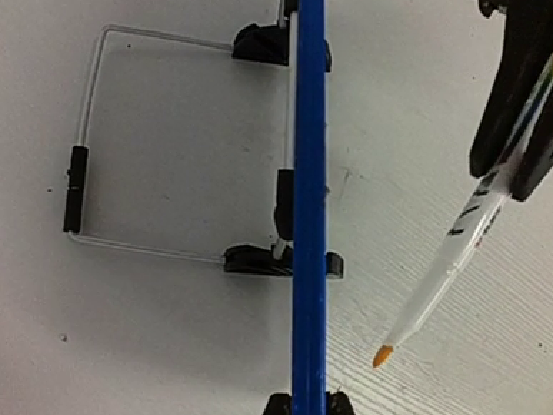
From the lens, point 390,99 is about 36.7 cm away.
The range from the camera to point 140,99 is 32.4 cm.
Seen from the camera, point 207,319 lies at a depth of 29.2 cm.
Out of point 307,198 and point 37,223, the one further from the camera is point 37,223.
The picture puts point 393,115 at a depth of 36.3 cm.
The estimated depth of point 379,326 from the camera is 31.3 cm.
